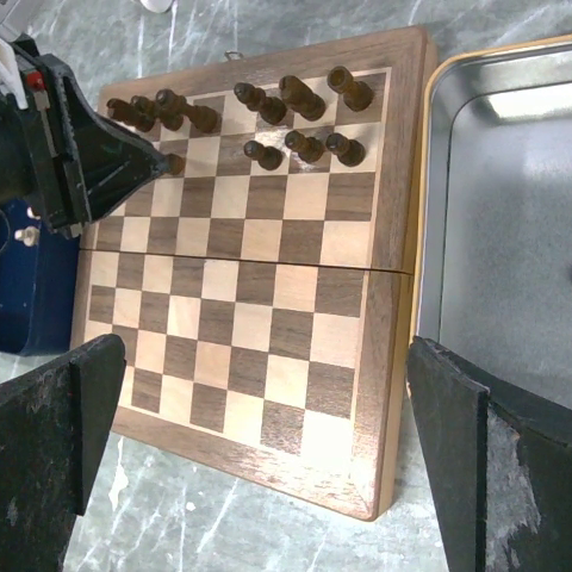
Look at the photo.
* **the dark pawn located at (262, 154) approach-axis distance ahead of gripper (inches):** 7.6
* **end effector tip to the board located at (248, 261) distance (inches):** 8.0
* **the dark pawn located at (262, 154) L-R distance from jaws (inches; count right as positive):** -0.4
